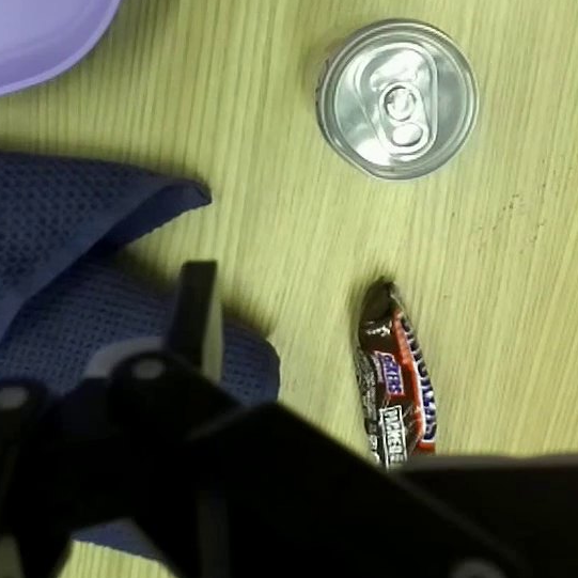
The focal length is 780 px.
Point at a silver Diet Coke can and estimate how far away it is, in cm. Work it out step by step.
Position in the image: (397, 83)
Opposite edges: (341, 155), (453, 42)
Span in pixels = √((453 - 341)² + (155 - 42)²) = 159 px
Physical span ≈ 5.2 cm
Depth = focal length × physical span / span in pixels = 780 × 5.2 / 159 = 25.5 cm
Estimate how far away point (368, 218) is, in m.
0.378
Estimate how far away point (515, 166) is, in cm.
37.3
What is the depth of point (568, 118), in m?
0.368
